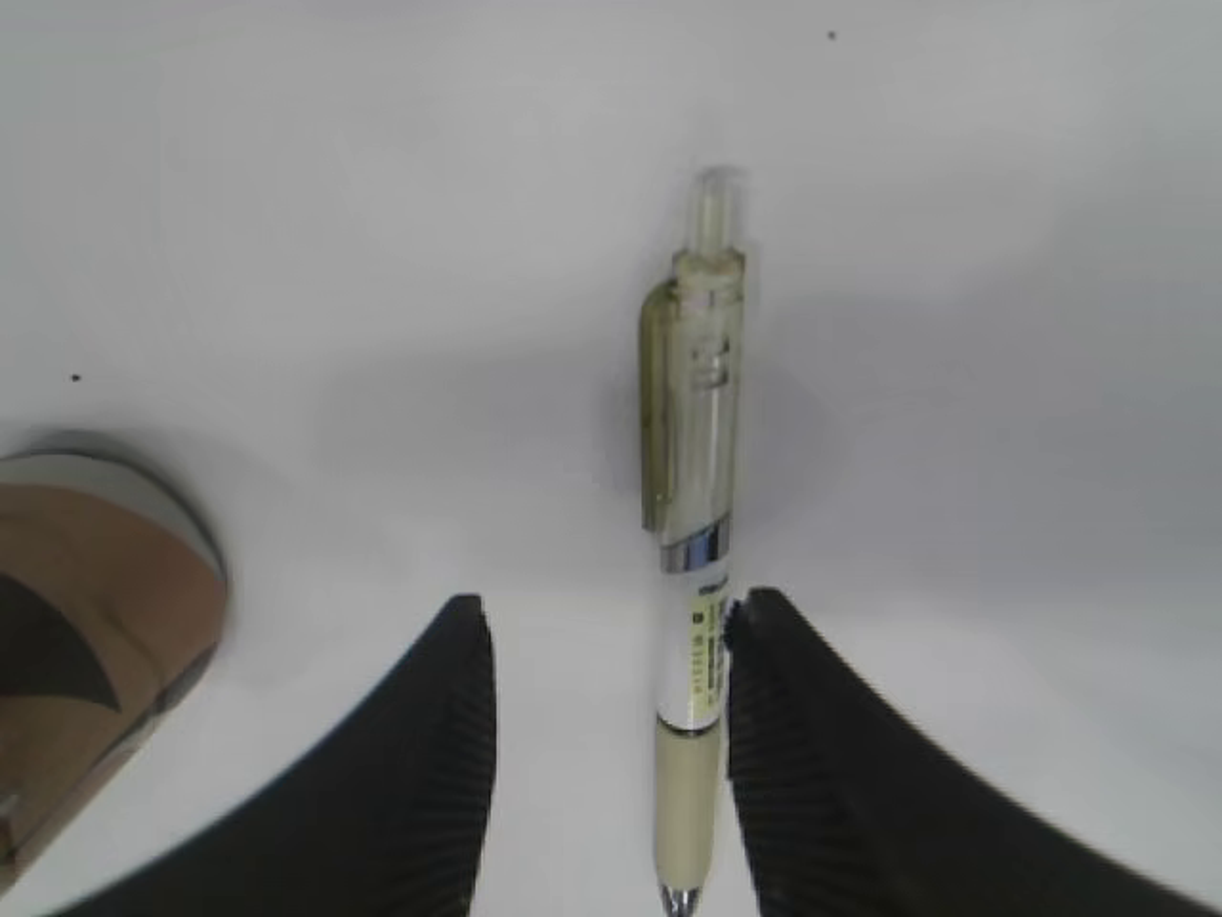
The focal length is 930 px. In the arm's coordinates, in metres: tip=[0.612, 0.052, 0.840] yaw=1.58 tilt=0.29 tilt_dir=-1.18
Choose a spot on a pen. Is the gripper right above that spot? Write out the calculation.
Pen: at (694, 310)
Going straight down, the gripper lands at: (657, 475)
Offset right in the image ≈ 0.004 m
Offset up in the image ≈ 0.028 m
Image right, in the arm's axes = (cos(yaw), sin(yaw)) = (cos(1.58), sin(1.58)) = (-0.009, 1.000)
Image up, in the arm's axes = (-sin(yaw), cos(yaw)) = (-1.000, -0.009)
Move = offset right * image right + offset up * image up = 0.004 * (-0.009, 1.000) + 0.028 * (-1.000, -0.009) = (-0.028, 0.004) m
New position = tip + move = (0.612, 0.052) + (-0.028, 0.004) = (0.584, 0.056) m
Distance to move = sqrt((-0.028)^2 + 0.004^2) = 0.028 m
Lined up (within 0.02 m)? 0.028 >= 0.02, so no
